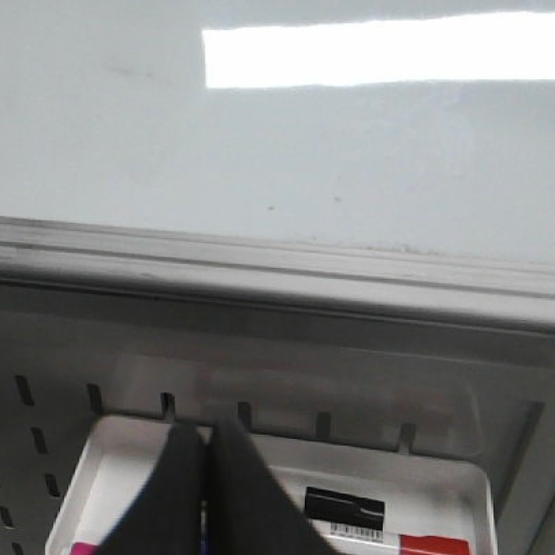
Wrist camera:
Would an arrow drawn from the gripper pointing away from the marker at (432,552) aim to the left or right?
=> Left.
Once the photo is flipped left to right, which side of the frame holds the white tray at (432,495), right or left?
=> Left.
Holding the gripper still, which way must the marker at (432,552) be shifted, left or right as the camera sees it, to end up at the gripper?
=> Left.
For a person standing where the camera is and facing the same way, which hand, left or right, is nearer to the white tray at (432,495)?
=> Right.
